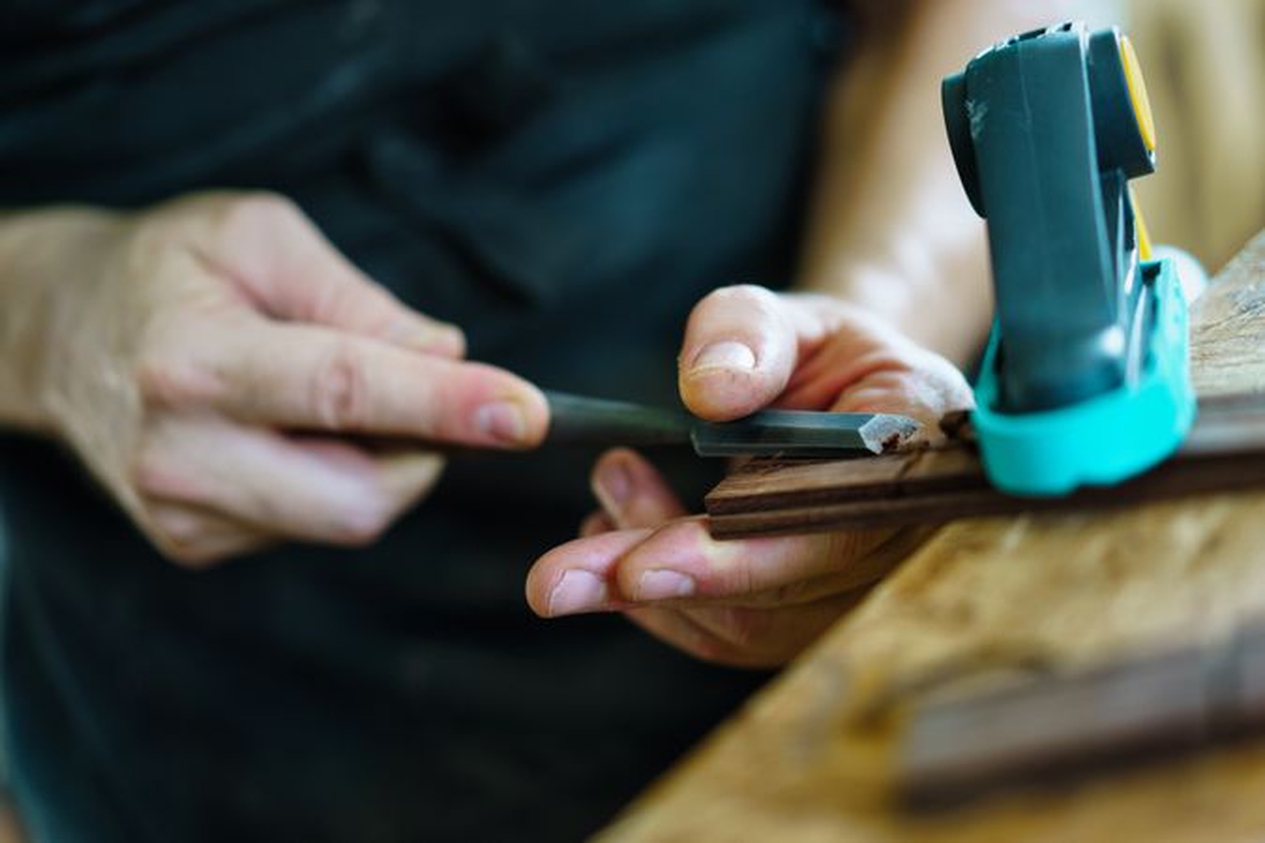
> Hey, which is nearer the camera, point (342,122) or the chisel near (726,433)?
the chisel near (726,433)
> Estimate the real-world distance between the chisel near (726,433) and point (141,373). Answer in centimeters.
19.2 centimeters
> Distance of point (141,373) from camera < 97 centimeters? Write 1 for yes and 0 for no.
1
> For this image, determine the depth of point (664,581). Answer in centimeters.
44.2 centimeters
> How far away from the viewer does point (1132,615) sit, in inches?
14.3 inches
